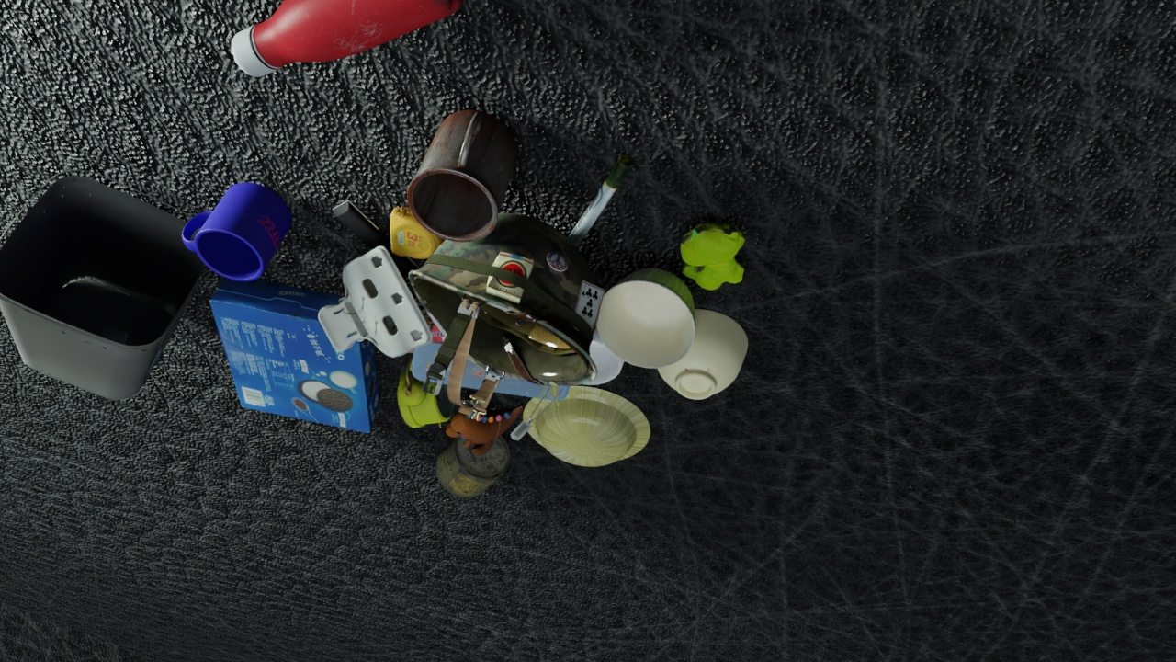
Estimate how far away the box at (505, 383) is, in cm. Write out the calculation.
Endpoints: (411, 359), (568, 388)
Real span ~ 20.7 cm
Span in the image = sqrt((568 - 411)**2 + (388 - 359)**2) = 160 px
Focal length ~ 840 px
Distance = focal length * real span / span in the image = 840 * 20.7 / 160 = 108.7 cm
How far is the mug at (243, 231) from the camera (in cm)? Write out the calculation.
Endpoints: (277, 194), (207, 268)
Real span ~ 11.8 cm
Span in the image = sqrt((277 - 207)**2 + (268 - 194)**2) = 102 px
Distance = focal length * real span / span in the image = 840 * 11.8 / 102 = 97.2 cm
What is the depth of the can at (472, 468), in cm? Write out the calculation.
Endpoints: (435, 465), (508, 465)
Real span ~ 10.9 cm
Span in the image = 508 - 435 = 73 px
Distance = focal length * real span / span in the image = 840 * 10.9 / 73 = 125.4 cm
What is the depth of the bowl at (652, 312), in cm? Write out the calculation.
Endpoints: (648, 268), (648, 368)
Real span ~ 11.5 cm
Span in the image = 368 - 268 = 100 px
Distance = focal length * real span / span in the image = 840 * 11.5 / 100 = 96.6 cm
